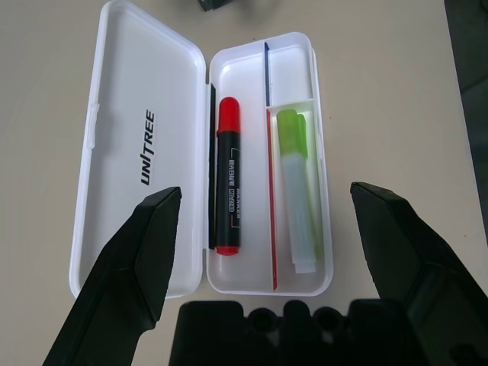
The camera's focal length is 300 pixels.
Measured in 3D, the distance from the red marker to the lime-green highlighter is 5.0 centimeters.
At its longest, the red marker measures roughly 12.1 centimeters.
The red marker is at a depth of 21.6 centimeters.
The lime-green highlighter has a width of 1.6 centimeters.
